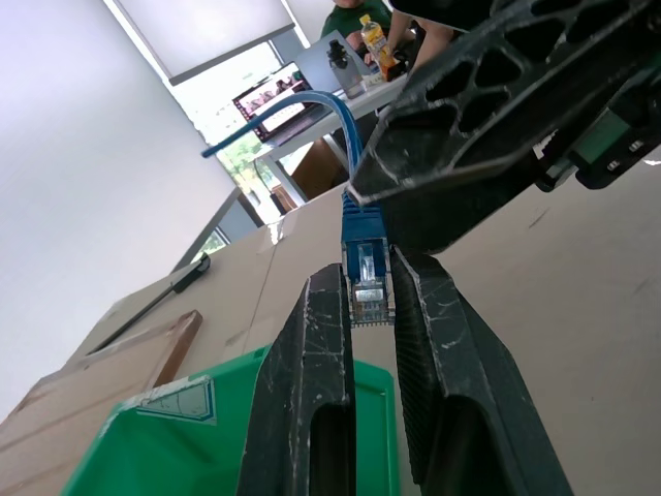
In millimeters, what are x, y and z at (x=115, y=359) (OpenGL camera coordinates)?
(-270, -139, -507)

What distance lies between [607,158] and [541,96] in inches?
1.44

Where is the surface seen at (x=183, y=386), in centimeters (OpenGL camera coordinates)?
(-8.5, -8.0, -23.5)

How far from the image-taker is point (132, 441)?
0.246 m

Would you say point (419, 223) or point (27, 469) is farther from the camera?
point (27, 469)

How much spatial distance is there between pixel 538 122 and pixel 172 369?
0.425m

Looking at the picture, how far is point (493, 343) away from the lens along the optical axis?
0.064 m

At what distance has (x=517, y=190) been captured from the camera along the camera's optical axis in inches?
4.74

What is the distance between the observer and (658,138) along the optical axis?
0.289 ft

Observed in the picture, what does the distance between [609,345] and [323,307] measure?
7.33 inches

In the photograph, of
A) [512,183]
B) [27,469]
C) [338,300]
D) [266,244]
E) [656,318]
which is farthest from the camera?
[266,244]

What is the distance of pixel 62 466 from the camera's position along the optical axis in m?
0.365

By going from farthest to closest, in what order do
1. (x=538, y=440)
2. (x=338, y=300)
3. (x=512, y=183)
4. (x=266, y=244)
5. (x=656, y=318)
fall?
(x=266, y=244)
(x=656, y=318)
(x=512, y=183)
(x=338, y=300)
(x=538, y=440)

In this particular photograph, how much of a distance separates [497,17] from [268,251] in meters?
0.502

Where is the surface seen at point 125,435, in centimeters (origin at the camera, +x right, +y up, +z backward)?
(-12.5, -11.4, -24.5)

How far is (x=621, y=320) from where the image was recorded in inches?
7.97

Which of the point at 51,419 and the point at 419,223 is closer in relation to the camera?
the point at 419,223

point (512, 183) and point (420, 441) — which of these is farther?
point (512, 183)

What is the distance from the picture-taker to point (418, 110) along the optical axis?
0.243ft

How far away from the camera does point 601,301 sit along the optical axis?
0.218 meters

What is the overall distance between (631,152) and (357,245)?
0.068 meters

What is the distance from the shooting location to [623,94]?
84 mm

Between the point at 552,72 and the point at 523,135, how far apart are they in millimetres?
11
